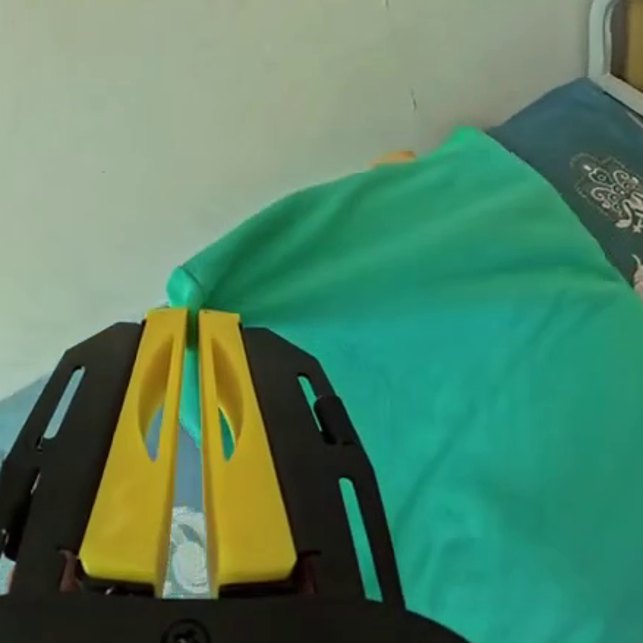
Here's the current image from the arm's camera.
> Tell me the distance from the camera to the spot at [287, 541]. No need to be exact. Answer in a sentence.
From the lens, the spot at [287, 541] is about 6 cm away.
> How far is the spot at [251, 630] from where the picture was taken? No need to be exact. Tell me briefly.
The spot at [251, 630] sits 5 cm from the camera.
> From this vantage point, how far off is the spot at [397, 639]? No need to be exact. Answer in a sentence.
The image puts the spot at [397, 639] at a depth of 5 cm.
> Estimate the camera's range to the spot at [276, 549]. No need to be exact. Tell me briefly.
The depth of the spot at [276, 549] is 6 cm.
> Camera-to-spot at [197, 633] range? No need to be exact. Answer in a sentence.
The spot at [197, 633] has a depth from the camera of 4 cm.
> How far is the spot at [251, 630] located from the spot at [287, 541]? No need to be exact. Answer in a sentence.
As the crow flies, the spot at [251, 630] to the spot at [287, 541] is 2 cm.
> How much distance lies between the spot at [276, 549] and the spot at [197, 633], point to point? No need to be exact. Answer in a sentence.
distance from the spot at [276, 549] to the spot at [197, 633] is roughly 2 cm
